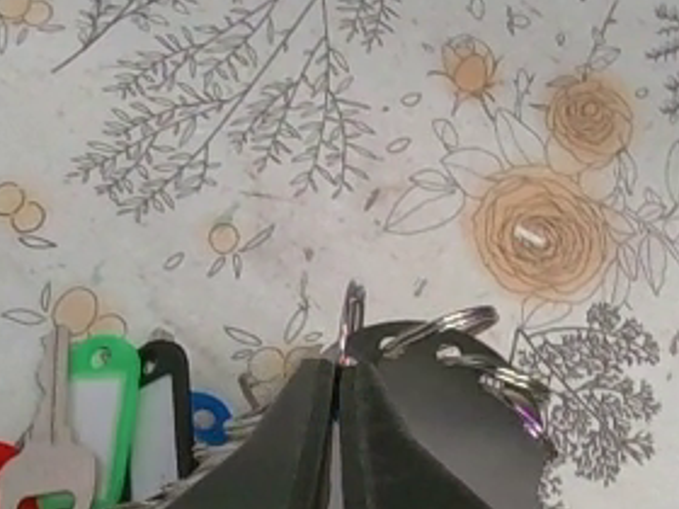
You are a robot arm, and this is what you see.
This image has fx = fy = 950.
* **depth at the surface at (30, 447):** 0.225 m
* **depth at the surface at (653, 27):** 0.293 m
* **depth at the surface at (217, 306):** 0.247 m
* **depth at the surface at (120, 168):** 0.257 m
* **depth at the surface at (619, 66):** 0.287 m
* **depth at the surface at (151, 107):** 0.264 m
